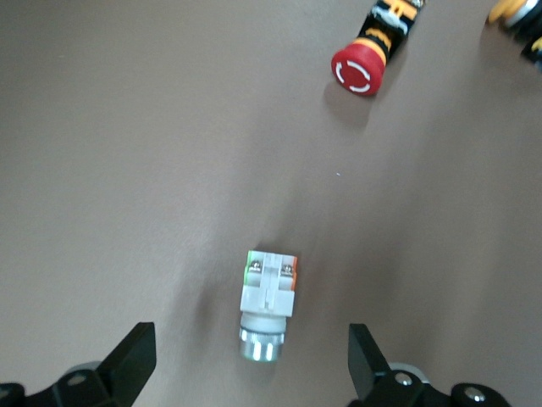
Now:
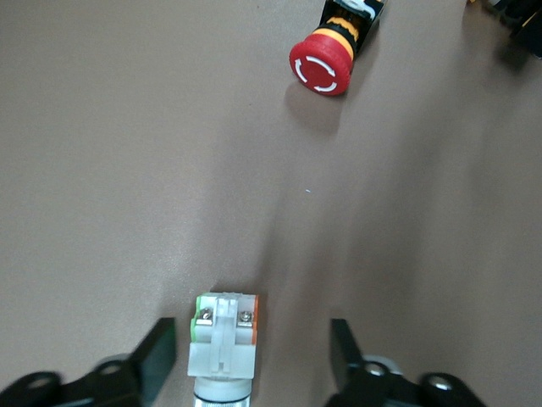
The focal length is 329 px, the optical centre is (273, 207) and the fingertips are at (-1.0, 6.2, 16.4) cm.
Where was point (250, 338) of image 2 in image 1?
[290, 285]
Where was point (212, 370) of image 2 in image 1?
[259, 307]
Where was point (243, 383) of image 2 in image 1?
[281, 321]
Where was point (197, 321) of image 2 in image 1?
[249, 269]
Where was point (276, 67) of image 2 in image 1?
[318, 67]
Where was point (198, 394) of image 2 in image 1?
[245, 327]
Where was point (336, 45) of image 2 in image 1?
[373, 54]
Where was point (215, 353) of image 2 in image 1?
[263, 294]
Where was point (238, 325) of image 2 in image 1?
[281, 274]
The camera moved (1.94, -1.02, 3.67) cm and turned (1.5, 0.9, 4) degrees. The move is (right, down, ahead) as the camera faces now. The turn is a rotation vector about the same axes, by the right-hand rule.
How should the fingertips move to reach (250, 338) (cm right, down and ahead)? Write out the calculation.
In image 1: (290, 285)
Lens distortion: small
Corrected for the turn = (290, 285) rotated by (-1.5, -0.9, -4) degrees = (291, 293)
Shift in y = 293 - 338 = -45 px
Pixels from centre = 293 - 207 = 86 px
Depth = (focal length * move down - pixels from centre * move ahead) / shift = (329 * (-1.02) - 86 * 3.67) / (-45) = (-335.58 - 315.62) / (-45) = -651.2 / (-45) = 14.5 cm
Right of the camera = (x - centre x) * depth / focal length = (250 - 273) * 14.5 / 329 = -1.0 cm
Down from the camera = (y - centre y) * depth / focal length = (338 - 207) * 14.5 / 329 = 5.8 cm
Offset = (right, down, depth) - fingertips = (-1.0, 5.8, 14.5) - (-1.0, 6.2, 16.4) = (0.0, -0.4, -1.9) cm
Between the fingers? yes
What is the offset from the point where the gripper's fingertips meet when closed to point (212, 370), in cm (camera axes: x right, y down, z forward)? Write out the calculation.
In image 1: (259, 307)
Lens distortion: small
Corrected for the turn = (259, 307) rotated by (-1.5, -0.9, -4) degrees = (261, 317)
Shift in y = 317 - 370 = -53 px
Pixels from centre = 317 - 207 = 110 px
Depth = (focal length * move down - pixels from centre * move ahead) / shift = (329 * (-1.02) - 110 * 3.67) / (-53) = (-335.58 - 403.7) / (-53) = -739.28 / (-53) = 13.9 cm
Right of the camera = (x - centre x) * depth / focal length = (212 - 273) * 13.9 / 329 = -2.6 cm
Down from the camera = (y - centre y) * depth / focal length = (370 - 207) * 13.9 / 329 = 6.9 cm
Offset = (right, down, depth) - fingertips = (-2.6, 6.9, 13.9) - (-1.0, 6.2, 16.4) = (-1.6, 0.7, -2.5) cm
Between the fingers? yes
